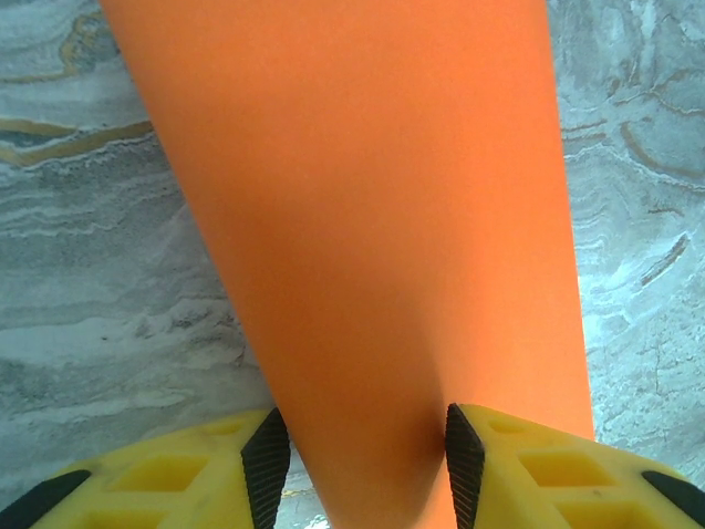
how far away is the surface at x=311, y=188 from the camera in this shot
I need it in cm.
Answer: 7.8 cm.
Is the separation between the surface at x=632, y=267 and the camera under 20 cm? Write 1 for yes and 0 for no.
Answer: 1
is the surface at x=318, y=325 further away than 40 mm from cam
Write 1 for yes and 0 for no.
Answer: 1
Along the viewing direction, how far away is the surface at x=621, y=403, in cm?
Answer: The depth is 14.4 cm.
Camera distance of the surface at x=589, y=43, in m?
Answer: It's 0.105 m away.
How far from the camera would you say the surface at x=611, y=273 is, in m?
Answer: Close to 0.127 m.
